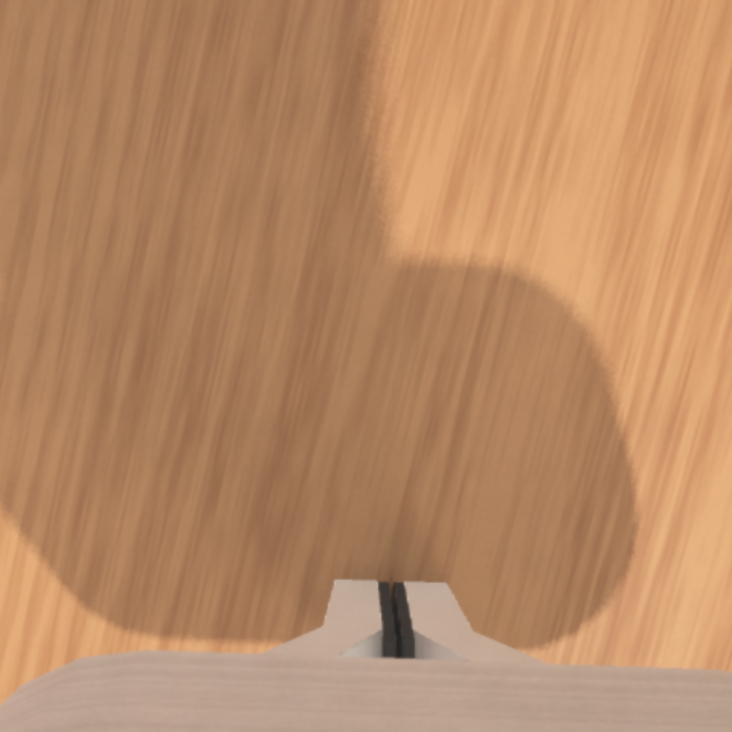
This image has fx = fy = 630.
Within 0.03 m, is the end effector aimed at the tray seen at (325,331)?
nope
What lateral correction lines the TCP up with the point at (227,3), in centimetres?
My estimate is 4 cm left.
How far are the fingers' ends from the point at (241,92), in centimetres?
12 cm away.
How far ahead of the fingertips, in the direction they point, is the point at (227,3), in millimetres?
6 mm from the fingertips.
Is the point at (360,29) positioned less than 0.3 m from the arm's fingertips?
yep
